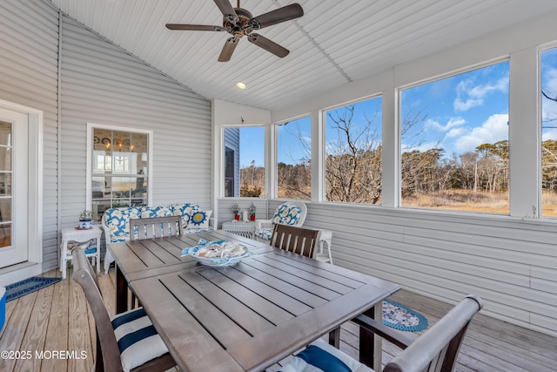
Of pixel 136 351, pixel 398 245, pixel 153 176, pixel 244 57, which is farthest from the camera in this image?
pixel 153 176

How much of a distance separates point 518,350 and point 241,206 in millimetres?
4316

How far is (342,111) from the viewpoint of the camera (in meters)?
4.23

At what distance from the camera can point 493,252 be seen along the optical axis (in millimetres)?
2570

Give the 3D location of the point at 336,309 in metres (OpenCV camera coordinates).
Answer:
(0.27, 0.57, 1.16)

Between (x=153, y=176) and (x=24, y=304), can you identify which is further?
(x=153, y=176)

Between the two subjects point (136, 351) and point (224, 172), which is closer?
point (136, 351)

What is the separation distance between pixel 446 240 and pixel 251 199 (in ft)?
11.4

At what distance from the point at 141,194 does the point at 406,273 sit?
464 cm

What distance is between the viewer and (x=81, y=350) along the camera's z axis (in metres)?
2.02

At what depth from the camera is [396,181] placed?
341 centimetres

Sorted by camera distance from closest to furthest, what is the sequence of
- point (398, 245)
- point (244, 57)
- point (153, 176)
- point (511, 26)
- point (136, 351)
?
point (136, 351) < point (511, 26) < point (398, 245) < point (244, 57) < point (153, 176)

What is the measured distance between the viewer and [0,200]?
3299mm

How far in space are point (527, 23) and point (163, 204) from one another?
5.67 m

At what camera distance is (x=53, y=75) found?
3791 mm

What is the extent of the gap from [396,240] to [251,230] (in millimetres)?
2525

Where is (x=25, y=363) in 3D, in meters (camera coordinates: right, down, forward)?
(-1.87, 1.31, 1.86)

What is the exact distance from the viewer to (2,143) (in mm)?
3312

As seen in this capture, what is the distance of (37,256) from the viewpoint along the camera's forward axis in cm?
360

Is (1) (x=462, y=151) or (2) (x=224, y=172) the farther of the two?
(2) (x=224, y=172)

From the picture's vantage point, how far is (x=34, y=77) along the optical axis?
353cm

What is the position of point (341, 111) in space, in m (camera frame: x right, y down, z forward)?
(1.06, -1.25, 4.24)

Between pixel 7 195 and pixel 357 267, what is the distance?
16.2 feet
